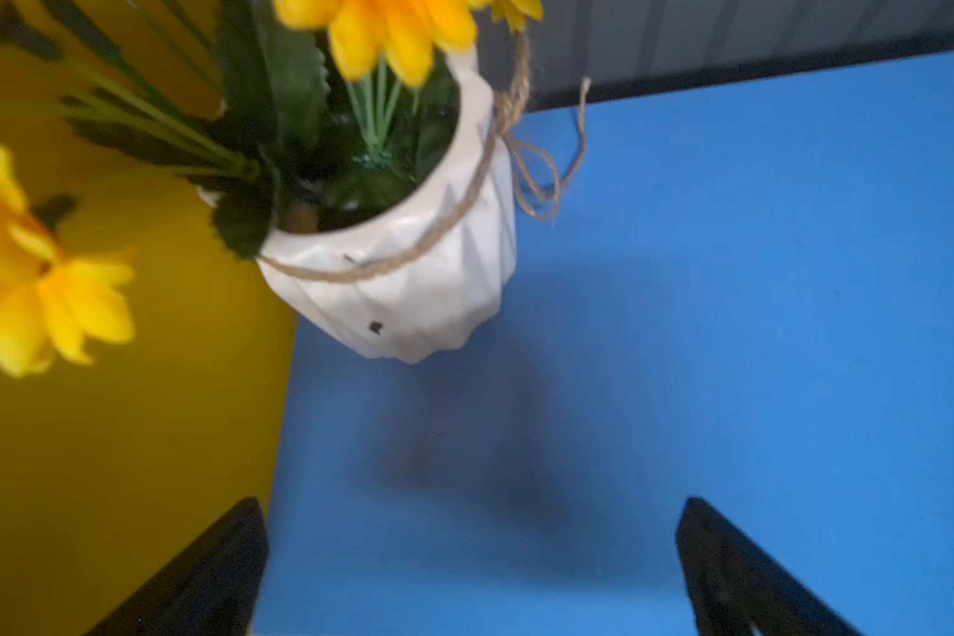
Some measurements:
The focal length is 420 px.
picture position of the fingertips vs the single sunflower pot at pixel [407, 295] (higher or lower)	lower
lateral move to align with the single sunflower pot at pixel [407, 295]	left by 1.7 cm
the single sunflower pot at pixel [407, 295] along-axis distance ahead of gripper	4.1 cm
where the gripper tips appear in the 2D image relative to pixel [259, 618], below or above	above
